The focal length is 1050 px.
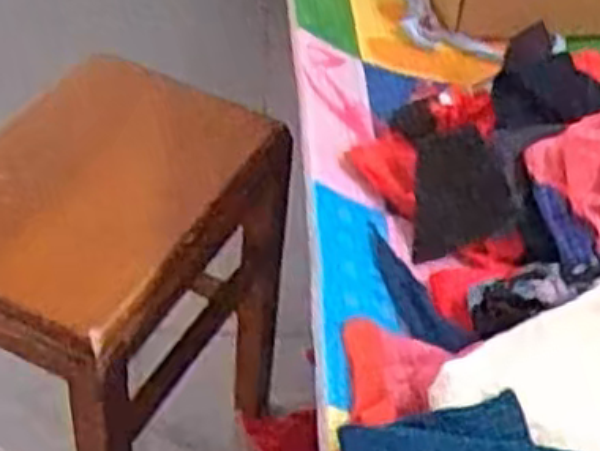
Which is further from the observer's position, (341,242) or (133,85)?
(133,85)

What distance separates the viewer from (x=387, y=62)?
1.120 m

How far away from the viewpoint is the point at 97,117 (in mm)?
1092

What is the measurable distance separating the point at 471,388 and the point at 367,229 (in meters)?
0.194

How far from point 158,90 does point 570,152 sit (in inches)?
17.44

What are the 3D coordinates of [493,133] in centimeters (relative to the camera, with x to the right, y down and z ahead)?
(16.5, -7.9, 89.1)

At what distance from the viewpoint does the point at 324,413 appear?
68.8 cm

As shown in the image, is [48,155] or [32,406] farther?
[32,406]

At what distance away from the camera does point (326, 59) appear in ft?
3.134

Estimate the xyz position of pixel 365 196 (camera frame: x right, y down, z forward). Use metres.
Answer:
(0.054, -0.024, 0.865)

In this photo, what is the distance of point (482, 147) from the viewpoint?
0.881m

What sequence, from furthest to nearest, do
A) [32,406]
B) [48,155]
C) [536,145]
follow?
[32,406], [48,155], [536,145]

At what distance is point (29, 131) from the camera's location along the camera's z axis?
1.082m

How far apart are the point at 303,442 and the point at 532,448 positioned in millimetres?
679

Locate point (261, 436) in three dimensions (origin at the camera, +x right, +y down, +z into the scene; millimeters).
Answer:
(-48, 263, 1306)

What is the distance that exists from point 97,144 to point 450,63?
1.233 ft

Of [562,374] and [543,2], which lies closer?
[562,374]

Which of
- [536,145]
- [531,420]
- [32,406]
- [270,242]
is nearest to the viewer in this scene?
[531,420]

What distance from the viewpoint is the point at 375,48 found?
3.667 ft

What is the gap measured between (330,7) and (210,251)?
31.7 cm

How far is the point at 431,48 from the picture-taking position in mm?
1095

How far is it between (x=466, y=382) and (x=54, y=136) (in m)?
0.571

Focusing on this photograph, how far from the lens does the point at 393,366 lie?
722 mm
